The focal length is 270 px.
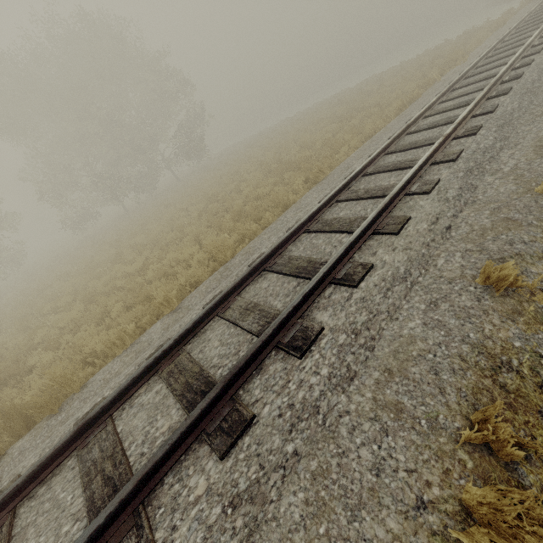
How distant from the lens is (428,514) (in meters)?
1.82

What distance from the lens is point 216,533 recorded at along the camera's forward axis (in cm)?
214

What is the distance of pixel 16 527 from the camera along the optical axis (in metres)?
2.98

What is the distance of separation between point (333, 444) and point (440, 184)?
4.55 metres

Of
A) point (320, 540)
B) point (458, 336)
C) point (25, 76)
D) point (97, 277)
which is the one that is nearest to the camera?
point (320, 540)

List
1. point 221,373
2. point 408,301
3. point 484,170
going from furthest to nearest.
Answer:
point 484,170 → point 221,373 → point 408,301

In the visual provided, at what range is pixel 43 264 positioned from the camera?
25.3 m

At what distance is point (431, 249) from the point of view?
3.73m

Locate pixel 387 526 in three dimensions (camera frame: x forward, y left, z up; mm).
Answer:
(1842, -786, -1730)

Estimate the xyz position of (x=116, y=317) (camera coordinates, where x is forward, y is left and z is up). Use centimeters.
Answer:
(757, 432, -129)

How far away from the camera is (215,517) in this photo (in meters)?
2.21

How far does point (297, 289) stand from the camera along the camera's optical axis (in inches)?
164

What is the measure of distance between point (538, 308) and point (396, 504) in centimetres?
228

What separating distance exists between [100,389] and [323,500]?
426 centimetres

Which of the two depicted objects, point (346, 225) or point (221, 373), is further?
point (346, 225)

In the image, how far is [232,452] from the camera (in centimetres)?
255

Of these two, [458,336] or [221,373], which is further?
[221,373]

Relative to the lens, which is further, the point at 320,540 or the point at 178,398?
the point at 178,398

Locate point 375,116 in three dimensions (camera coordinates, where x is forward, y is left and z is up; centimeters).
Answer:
(1282, -491, 731)

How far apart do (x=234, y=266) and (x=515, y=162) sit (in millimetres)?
5484

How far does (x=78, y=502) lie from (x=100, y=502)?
1.41 ft

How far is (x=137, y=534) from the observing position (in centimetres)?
229
